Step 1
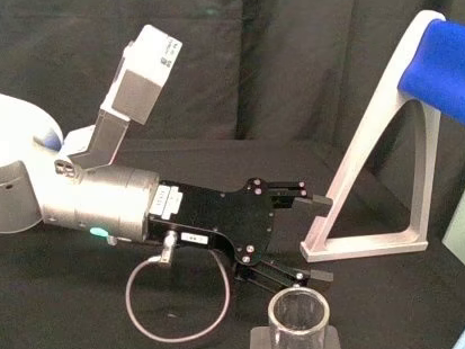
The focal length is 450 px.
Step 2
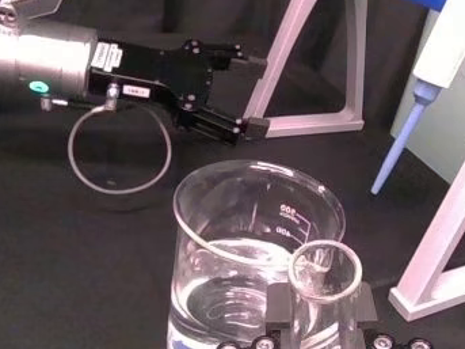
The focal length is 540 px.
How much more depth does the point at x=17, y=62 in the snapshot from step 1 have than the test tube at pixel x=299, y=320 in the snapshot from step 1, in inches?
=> 23.0
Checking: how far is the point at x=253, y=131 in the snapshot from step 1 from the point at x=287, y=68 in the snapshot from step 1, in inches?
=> 5.2
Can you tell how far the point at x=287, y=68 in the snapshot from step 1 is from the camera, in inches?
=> 30.9
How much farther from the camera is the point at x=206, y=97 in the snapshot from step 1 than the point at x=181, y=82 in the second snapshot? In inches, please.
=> 13.3
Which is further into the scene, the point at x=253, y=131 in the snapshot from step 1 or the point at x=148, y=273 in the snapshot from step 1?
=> point at x=253, y=131 in the snapshot from step 1
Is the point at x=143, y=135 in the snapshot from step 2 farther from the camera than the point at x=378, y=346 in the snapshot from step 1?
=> Yes.
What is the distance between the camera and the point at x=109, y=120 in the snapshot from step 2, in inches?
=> 23.6
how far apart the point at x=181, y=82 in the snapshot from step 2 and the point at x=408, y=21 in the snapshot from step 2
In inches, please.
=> 27.0
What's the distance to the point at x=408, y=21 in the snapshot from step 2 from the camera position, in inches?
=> 38.2
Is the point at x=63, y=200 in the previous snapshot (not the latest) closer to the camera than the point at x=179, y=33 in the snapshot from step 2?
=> Yes.
